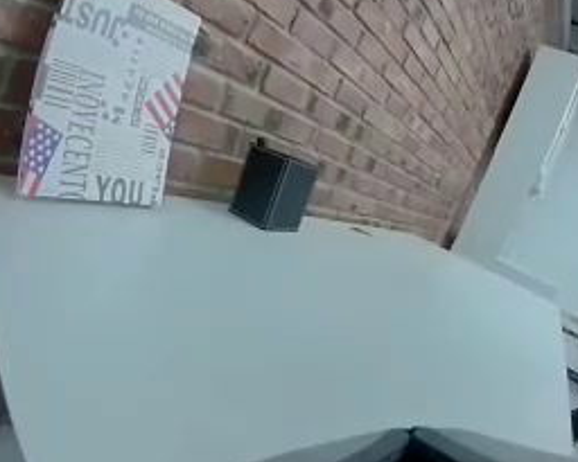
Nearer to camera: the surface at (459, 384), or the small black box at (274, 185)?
the surface at (459, 384)
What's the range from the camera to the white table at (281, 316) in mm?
314 mm
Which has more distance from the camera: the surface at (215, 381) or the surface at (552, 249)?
the surface at (552, 249)
